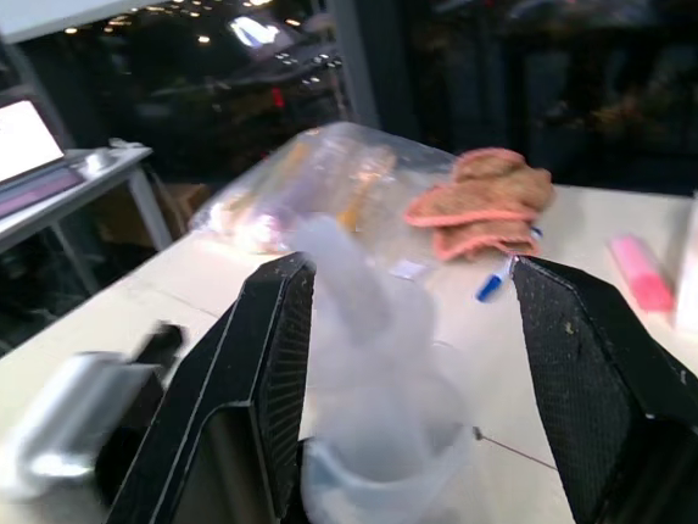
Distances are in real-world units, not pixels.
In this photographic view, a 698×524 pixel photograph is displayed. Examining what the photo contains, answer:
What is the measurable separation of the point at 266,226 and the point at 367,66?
22.00 inches

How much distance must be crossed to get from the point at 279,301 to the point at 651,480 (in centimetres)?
5.6

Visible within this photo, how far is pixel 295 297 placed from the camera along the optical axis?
0.082m

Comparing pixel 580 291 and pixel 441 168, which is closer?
pixel 580 291

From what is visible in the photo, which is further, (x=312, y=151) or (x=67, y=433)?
(x=312, y=151)

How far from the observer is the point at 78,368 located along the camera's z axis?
0.145 meters

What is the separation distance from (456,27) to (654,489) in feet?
3.591

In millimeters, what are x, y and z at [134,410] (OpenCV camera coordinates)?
(-64, 44, 144)

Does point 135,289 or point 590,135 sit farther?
point 590,135

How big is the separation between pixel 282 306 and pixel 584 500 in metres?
0.053

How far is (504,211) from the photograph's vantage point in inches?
20.20

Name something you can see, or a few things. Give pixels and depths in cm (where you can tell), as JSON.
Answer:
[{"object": "pink marker", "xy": [641, 269], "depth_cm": 44.6}, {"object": "blurred pale plunger", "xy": [374, 361]}]

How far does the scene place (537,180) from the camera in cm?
55.4

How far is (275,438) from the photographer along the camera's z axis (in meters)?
0.069

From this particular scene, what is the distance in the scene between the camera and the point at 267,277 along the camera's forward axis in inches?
3.25

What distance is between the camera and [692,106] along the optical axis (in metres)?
0.893

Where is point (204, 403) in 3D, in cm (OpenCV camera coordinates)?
(-1.8, 1.8, 6.1)

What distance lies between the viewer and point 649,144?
956mm
